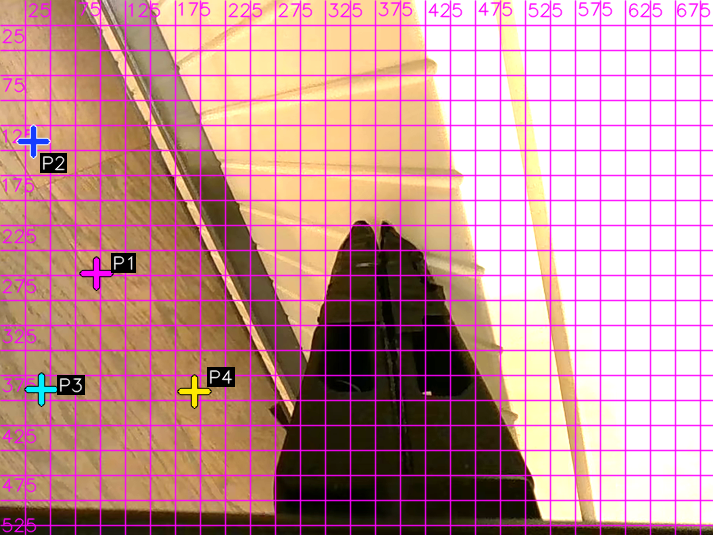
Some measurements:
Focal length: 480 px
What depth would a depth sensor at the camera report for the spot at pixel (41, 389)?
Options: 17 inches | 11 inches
17 inches
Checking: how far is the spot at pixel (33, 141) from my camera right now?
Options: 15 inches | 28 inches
15 inches
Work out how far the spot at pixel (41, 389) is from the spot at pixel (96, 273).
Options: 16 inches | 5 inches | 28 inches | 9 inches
5 inches
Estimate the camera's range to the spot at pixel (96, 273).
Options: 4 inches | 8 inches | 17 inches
17 inches
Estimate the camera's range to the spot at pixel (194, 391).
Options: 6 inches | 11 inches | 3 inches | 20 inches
20 inches
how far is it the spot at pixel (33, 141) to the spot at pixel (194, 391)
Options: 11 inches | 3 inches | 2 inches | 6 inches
11 inches
